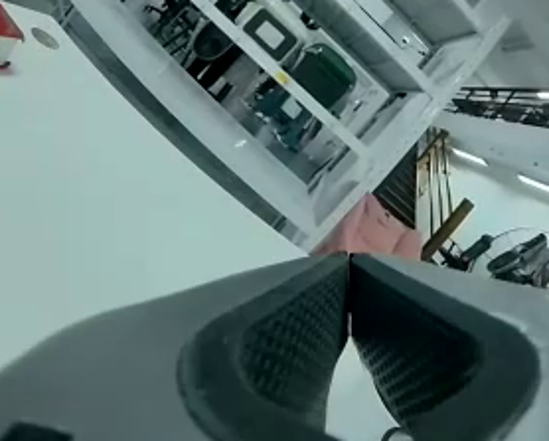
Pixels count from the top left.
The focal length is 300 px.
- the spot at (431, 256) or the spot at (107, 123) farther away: the spot at (431, 256)
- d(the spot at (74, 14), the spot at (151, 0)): 3.67 metres
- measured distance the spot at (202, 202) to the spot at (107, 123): 0.19 metres
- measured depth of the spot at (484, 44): 0.97 metres
